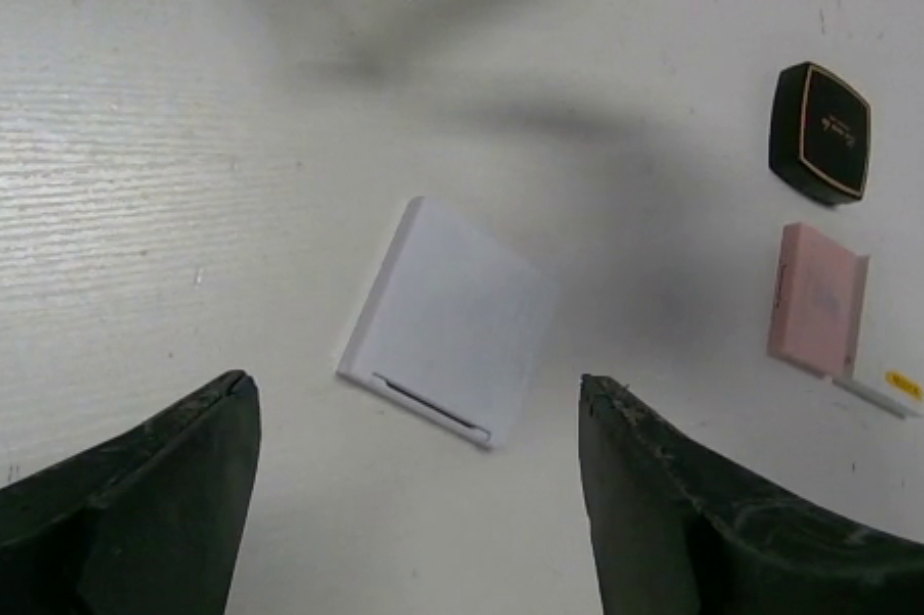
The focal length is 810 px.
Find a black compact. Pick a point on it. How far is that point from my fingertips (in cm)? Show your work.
Where the fingertips would meet: pixel (415, 392), depth ≈ 14.9 cm
Black compact: pixel (820, 115), depth ≈ 43.8 cm
Ahead = object depth − fingertip depth = 43.8 − 14.9 = 28.9 cm
Right of the fingertips ≈ 21.2 cm
Down from the fingertips ≈ -11.9 cm
Total distance = √(ahead² + right² + down²) = √(28.9² + 21.2² + (-11.9)²) = 37.8 cm
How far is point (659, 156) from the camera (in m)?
0.394
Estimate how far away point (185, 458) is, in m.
0.109
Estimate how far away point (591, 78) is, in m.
0.376
